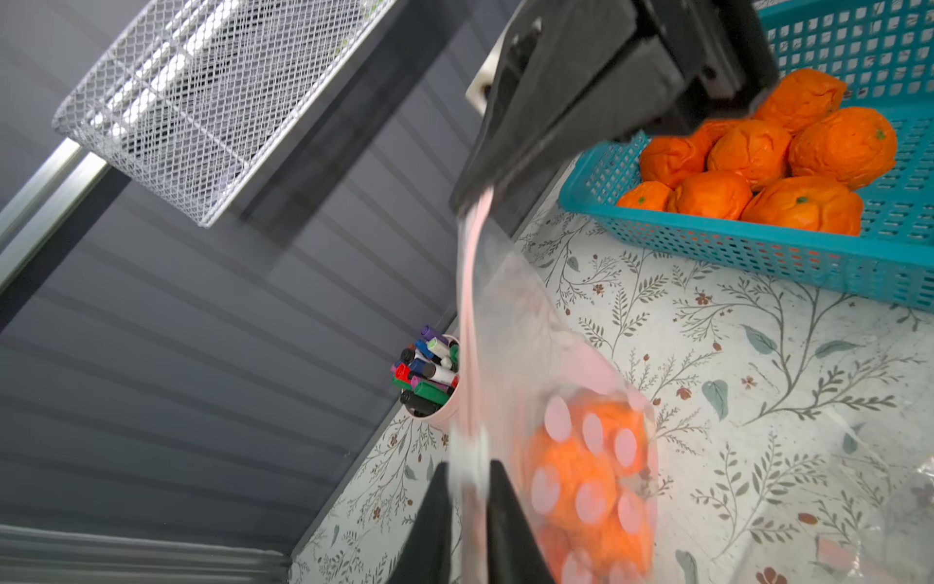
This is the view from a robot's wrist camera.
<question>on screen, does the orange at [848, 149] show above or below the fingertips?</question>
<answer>Above.</answer>
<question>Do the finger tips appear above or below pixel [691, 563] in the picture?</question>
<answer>Above.</answer>
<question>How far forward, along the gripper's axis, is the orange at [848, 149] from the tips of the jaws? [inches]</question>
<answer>Around 9.0 in.</answer>
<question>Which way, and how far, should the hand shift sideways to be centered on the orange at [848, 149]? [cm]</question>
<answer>31.5 cm to the right.</answer>
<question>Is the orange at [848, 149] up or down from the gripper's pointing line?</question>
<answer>Up.</answer>
